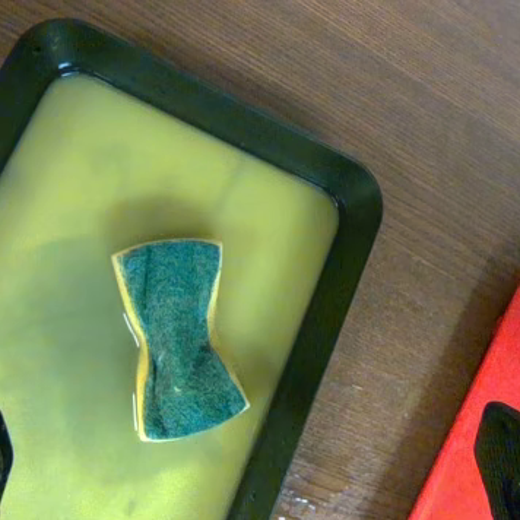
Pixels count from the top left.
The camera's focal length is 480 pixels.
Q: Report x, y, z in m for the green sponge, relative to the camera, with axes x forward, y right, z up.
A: (0.220, -0.027, -0.058)
